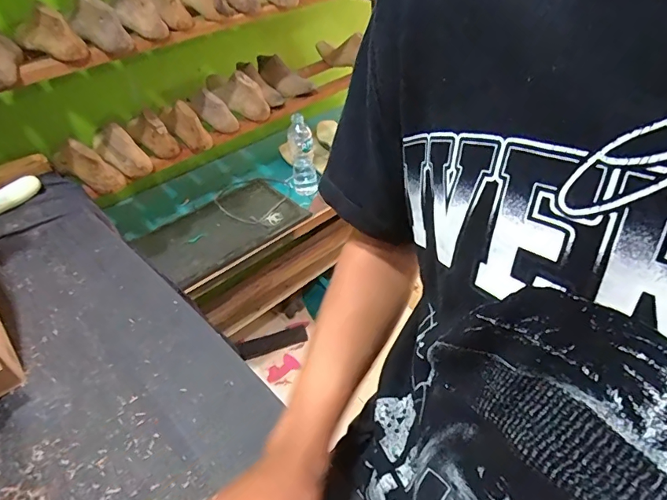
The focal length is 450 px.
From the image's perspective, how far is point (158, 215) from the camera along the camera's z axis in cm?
125.6

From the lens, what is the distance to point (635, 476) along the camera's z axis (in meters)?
0.188

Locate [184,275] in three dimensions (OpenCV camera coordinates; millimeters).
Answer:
(-349, 60, 1052)

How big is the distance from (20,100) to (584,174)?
4.243 feet

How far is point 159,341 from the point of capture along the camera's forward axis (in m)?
0.576

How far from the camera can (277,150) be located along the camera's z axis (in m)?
1.444

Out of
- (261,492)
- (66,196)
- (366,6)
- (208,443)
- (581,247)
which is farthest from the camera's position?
(366,6)

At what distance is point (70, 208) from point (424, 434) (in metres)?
0.772

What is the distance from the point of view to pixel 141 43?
852 millimetres

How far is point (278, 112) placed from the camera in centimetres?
113.8

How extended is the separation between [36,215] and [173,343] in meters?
0.450

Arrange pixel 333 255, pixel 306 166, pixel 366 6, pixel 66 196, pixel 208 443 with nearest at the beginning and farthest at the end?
pixel 208 443 → pixel 66 196 → pixel 306 166 → pixel 366 6 → pixel 333 255

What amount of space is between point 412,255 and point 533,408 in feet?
0.700

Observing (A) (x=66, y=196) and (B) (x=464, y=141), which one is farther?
(A) (x=66, y=196)

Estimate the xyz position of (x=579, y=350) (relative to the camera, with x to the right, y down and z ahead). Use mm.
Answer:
(110, 45, 201)

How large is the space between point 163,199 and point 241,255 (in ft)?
1.215

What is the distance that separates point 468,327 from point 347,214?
0.195 meters

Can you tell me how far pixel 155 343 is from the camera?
22.72 inches

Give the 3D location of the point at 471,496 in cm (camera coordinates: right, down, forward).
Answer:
(8.3, 14.8, 26.9)

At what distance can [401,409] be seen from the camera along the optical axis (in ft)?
1.193

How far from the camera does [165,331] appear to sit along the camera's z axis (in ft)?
1.924

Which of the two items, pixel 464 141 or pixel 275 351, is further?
pixel 275 351

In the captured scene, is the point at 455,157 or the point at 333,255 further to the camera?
the point at 333,255
